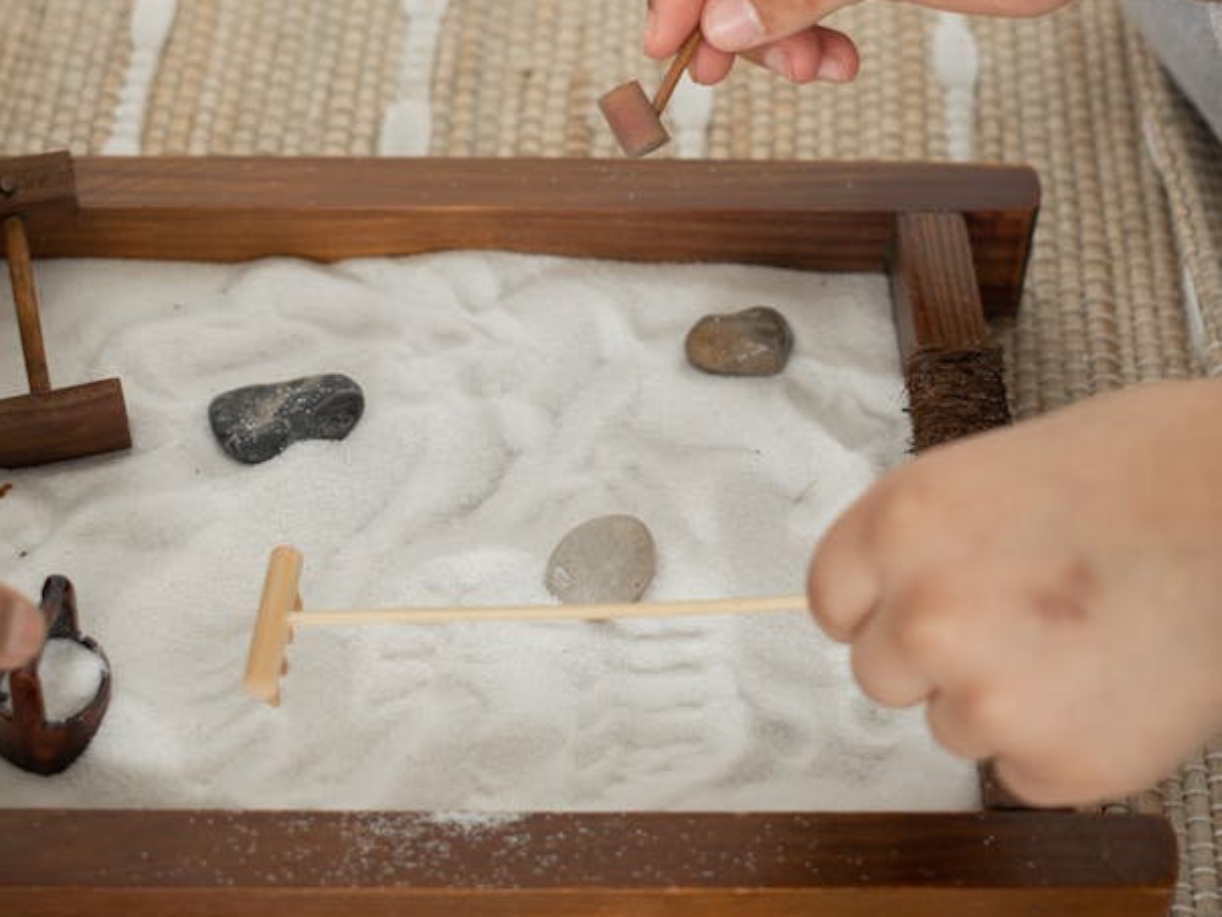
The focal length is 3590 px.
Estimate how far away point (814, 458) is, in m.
0.77
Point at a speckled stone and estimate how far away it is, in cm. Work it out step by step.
Location: (284, 415)
Edges: (213, 430), (363, 399)
Apparent size = sqrt((363 - 213)**2 + (430 - 399)**2) = 153 px
Actual size ~ 3.3 cm
Depth = focal length * actual size / apparent size = 3590 * 3.3 / 153 = 77.4 cm
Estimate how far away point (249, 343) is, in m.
0.80
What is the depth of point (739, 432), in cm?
77.8
